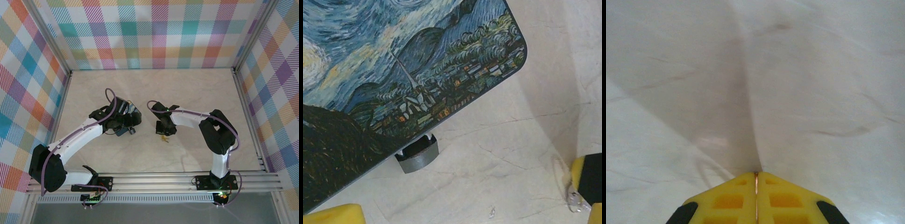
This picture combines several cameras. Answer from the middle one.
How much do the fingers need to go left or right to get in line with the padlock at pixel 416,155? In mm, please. Roughly 42 millimeters to the left.
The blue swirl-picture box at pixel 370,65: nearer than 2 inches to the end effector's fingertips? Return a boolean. false
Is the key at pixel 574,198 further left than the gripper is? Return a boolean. false
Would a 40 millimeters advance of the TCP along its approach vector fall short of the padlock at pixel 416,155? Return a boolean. true
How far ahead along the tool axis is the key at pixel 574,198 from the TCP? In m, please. Still 0.143 meters.
